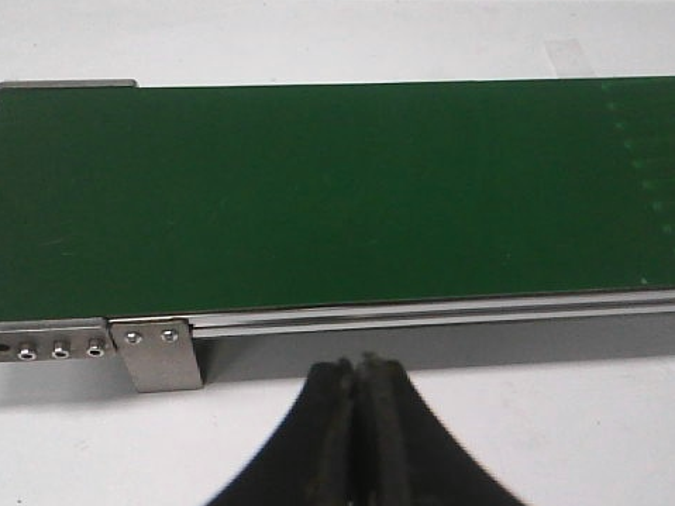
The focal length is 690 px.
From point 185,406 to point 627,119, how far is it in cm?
29.2

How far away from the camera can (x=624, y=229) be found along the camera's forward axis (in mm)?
347

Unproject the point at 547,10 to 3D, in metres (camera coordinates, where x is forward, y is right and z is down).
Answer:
(0.566, 0.173, -0.199)

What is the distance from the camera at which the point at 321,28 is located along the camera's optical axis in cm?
54.0

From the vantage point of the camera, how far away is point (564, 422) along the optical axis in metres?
0.361

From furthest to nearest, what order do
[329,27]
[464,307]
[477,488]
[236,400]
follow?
[329,27] → [236,400] → [464,307] → [477,488]

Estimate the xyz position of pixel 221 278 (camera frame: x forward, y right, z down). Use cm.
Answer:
(32.2, -5.4, 1.2)

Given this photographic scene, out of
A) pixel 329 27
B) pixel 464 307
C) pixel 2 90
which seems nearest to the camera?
pixel 464 307

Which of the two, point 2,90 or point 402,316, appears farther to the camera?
point 2,90

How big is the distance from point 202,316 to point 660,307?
22.1cm

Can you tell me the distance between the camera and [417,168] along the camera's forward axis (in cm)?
36.6

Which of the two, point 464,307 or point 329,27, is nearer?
point 464,307

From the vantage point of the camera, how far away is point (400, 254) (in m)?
0.333

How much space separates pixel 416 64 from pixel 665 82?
0.179m

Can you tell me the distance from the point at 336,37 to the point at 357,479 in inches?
18.59

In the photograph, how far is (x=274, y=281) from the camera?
322 mm

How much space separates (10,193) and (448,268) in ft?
0.713

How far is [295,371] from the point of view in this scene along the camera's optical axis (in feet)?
1.222

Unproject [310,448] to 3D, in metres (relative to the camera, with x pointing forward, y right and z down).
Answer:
(0.089, -0.003, 0.025)

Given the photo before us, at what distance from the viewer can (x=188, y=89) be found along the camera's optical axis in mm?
395

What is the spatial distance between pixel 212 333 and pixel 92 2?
348 mm

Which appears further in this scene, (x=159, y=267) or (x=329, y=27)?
(x=329, y=27)

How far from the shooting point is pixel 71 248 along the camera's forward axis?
12.92 inches
